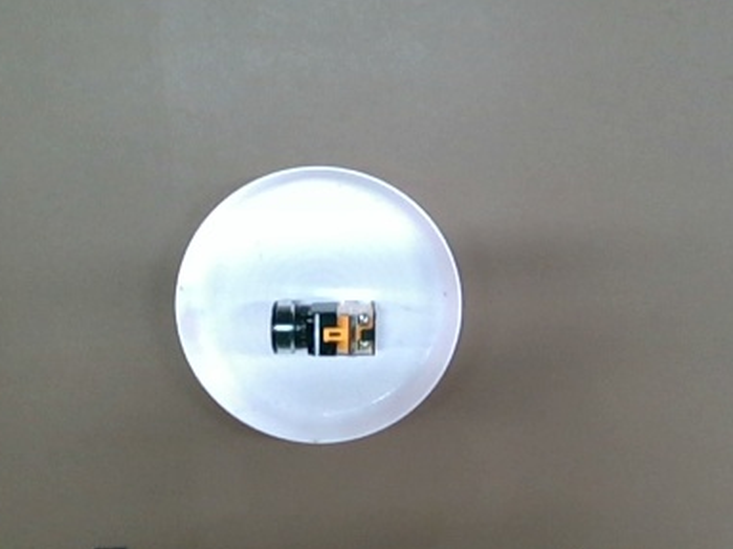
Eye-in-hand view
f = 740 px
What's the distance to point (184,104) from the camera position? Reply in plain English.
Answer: It's about 47.7 cm away.
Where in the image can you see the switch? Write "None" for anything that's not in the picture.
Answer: (324,329)
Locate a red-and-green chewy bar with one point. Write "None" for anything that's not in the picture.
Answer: None
